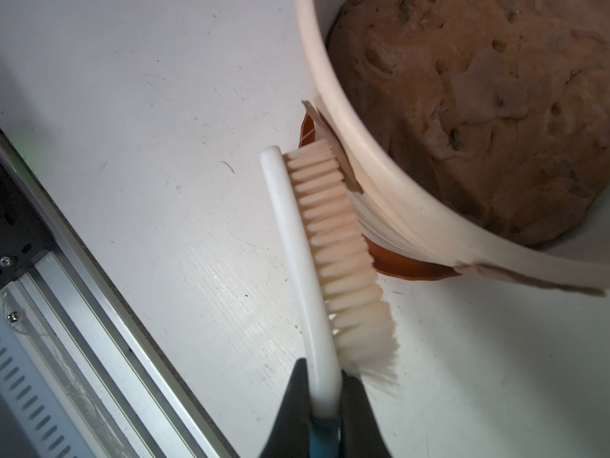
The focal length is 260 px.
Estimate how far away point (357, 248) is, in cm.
9.6
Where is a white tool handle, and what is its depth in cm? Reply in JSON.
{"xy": [323, 368], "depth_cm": 7.7}
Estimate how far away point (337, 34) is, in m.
0.148
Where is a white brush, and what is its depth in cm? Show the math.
Location: (346, 321)
Endpoints: (292, 284), (372, 267)
Size in pixels = √((372 − 292)² + (284 − 267)²) = 82 px
Physical size ≈ 3.0 cm
Distance = focal length × physical size / size in pixels = 260 × 3.0 / 82 = 9.5 cm
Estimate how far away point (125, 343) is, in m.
0.251
